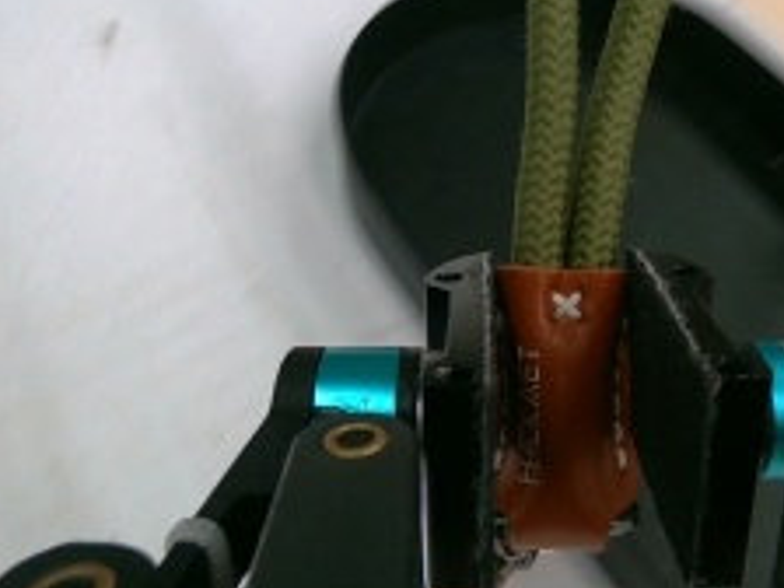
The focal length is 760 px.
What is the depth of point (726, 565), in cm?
7.4
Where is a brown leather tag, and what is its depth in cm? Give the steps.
Position in the image: (568, 467)
Edge pixels: (567, 271), (567, 547)
Size in the image = 547 − 271 = 276 px
Physical size ≈ 3.2 cm
Depth = focal length × physical size / size in the image = 760 × 3.2 / 276 = 8.8 cm
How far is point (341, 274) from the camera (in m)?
0.242
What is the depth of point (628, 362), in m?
0.090
